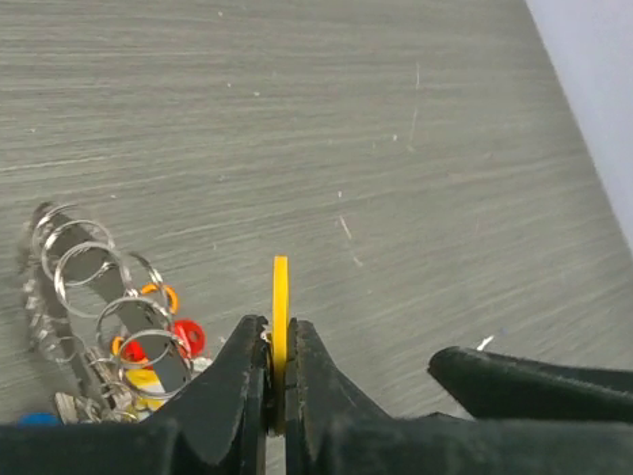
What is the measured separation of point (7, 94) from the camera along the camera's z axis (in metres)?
0.310

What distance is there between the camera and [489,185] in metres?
0.535

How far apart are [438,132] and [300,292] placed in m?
0.221

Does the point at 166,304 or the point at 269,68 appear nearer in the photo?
the point at 166,304

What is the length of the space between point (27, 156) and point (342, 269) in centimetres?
20.8

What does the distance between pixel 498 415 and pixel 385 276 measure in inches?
8.72

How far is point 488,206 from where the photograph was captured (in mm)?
522

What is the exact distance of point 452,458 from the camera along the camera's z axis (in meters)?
0.033

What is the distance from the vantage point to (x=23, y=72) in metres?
0.320

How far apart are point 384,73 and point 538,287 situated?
0.229 metres

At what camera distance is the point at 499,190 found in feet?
1.768

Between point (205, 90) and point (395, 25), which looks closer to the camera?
point (205, 90)

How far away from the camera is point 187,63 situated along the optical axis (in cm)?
38.8

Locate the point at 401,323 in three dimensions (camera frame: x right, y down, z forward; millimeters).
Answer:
(60, 61, 418)

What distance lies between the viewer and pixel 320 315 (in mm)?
380

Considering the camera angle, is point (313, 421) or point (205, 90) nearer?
point (313, 421)

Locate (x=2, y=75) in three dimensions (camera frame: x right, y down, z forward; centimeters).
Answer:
(-17.1, -8.8, 31.2)

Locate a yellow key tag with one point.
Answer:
(278,303)
